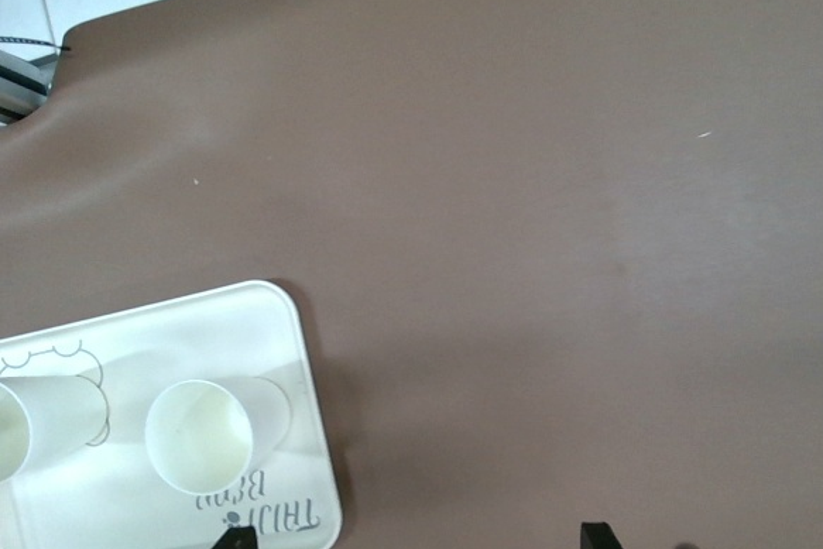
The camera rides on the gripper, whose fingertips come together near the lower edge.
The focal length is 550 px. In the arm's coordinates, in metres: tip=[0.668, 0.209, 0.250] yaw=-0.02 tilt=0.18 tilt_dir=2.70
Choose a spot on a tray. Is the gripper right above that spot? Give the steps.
Tray: at (304, 415)
Spot straight below the gripper: (492, 399)
Offset right in the image ≈ -0.146 m
Offset up in the image ≈ -0.013 m
Image right, in the arm's axes = (cos(yaw), sin(yaw)) = (cos(-0.02), sin(-0.02)) = (1.000, -0.020)
Image up, in the arm's axes = (-sin(yaw), cos(yaw)) = (0.020, 1.000)
Move = offset right · image right + offset up · image up = -0.146 · (1.000, -0.020) + (-0.013) · (0.020, 1.000) = (-0.146, -0.010) m
New position = tip + move = (0.668, 0.209) + (-0.146, -0.010) = (0.522, 0.199) m
Distance to move = √((-0.146)² + (-0.010)²) = 0.146 m
Lined up (within 0.02 m)? 0.146 ≥ 0.02, so no
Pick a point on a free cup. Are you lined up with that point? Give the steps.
Free cup: at (205, 431)
Spot straight below the gripper: (492, 399)
Offset right in the image ≈ -0.210 m
Offset up in the image ≈ -0.020 m
Image right, in the arm's axes = (cos(yaw), sin(yaw)) = (cos(-0.02), sin(-0.02)) = (1.000, -0.020)
Image up, in the arm's axes = (-sin(yaw), cos(yaw)) = (0.020, 1.000)
Move = offset right · image right + offset up · image up = -0.210 · (1.000, -0.020) + (-0.020) · (0.020, 1.000) = (-0.210, -0.016) m
New position = tip + move = (0.668, 0.209) + (-0.210, -0.016) = (0.458, 0.193) m
Distance to move = √((-0.210)² + (-0.016)²) = 0.211 m
Lined up (within 0.02 m)? 0.211 ≥ 0.02, so no
